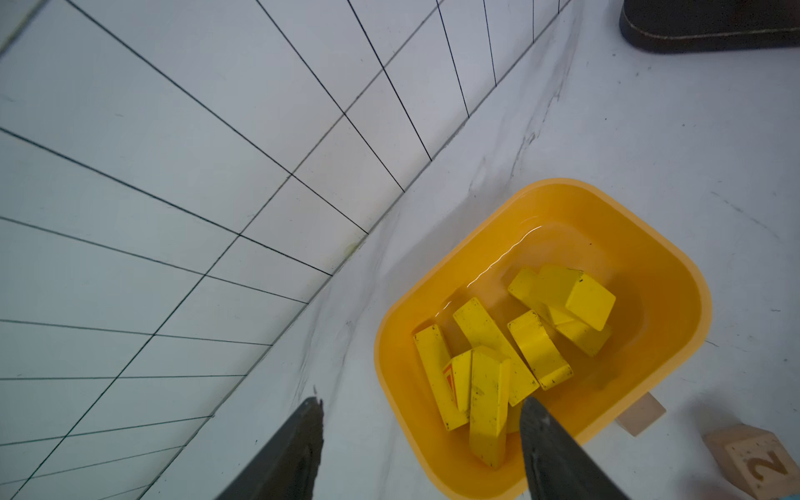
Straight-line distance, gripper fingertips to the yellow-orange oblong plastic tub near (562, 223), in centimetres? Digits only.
26.0

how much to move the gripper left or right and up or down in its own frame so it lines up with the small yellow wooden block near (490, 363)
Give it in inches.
2.5 right, then 3.7 down

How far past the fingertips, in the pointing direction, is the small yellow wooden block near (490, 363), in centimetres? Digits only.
10.6

